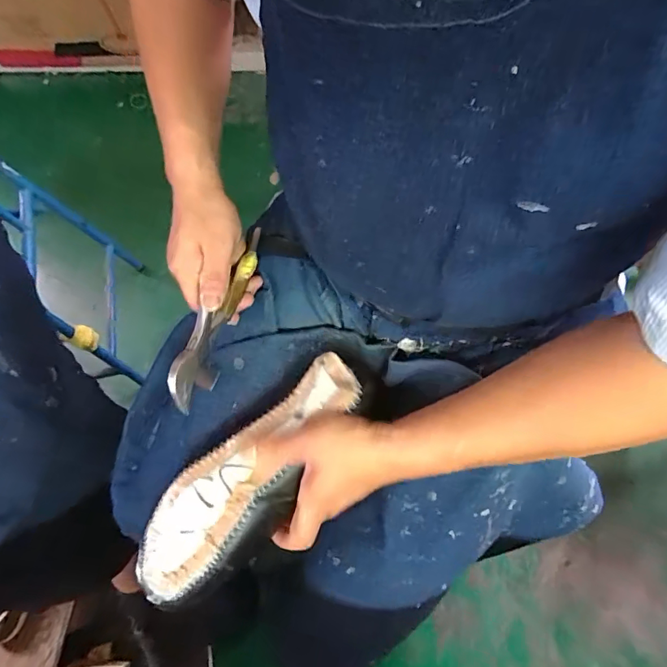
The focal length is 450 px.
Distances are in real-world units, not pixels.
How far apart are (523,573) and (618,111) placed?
2.782 feet

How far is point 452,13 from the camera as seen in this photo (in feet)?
0.449

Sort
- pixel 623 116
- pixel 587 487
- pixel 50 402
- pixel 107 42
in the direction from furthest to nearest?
pixel 107 42
pixel 50 402
pixel 587 487
pixel 623 116

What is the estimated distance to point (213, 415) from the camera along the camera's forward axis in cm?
41.9

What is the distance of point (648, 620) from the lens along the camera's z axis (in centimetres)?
79.5

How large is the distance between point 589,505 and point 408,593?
0.669ft

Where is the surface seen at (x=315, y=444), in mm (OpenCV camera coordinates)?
(-14, 87, 358)

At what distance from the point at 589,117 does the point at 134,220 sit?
1.211m

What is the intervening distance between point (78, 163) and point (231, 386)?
1053 millimetres

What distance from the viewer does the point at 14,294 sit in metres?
0.541

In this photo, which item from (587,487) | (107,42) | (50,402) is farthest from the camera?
(107,42)

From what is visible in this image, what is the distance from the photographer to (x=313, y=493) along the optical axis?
1.170 ft

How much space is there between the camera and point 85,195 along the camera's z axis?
1.160 m

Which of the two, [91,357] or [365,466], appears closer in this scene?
[365,466]

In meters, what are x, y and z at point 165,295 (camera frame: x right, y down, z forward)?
(-0.418, -0.095, 1.132)

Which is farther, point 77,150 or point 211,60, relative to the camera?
point 77,150

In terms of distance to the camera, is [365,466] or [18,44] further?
[18,44]

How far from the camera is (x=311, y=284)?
0.441 m

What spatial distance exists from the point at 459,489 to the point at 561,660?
0.648 metres

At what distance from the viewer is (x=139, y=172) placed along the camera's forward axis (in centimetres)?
121.1

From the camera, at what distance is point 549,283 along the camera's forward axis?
13.48 inches

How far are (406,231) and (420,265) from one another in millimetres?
28

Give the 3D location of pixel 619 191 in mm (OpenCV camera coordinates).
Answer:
(146, -72, 233)
